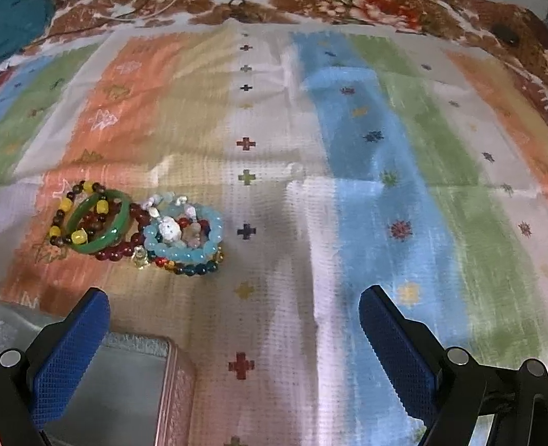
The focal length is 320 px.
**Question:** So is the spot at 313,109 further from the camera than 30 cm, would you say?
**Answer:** yes

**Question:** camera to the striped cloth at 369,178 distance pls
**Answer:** Roughly 29.7 cm from the viewpoint.

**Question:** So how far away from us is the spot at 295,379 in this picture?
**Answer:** Somewhere near 19.1 cm.

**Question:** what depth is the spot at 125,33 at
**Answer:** Roughly 51.1 cm from the viewpoint.

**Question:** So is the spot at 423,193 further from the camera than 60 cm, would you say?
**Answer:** no

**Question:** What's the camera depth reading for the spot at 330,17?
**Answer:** Its depth is about 57.5 cm.

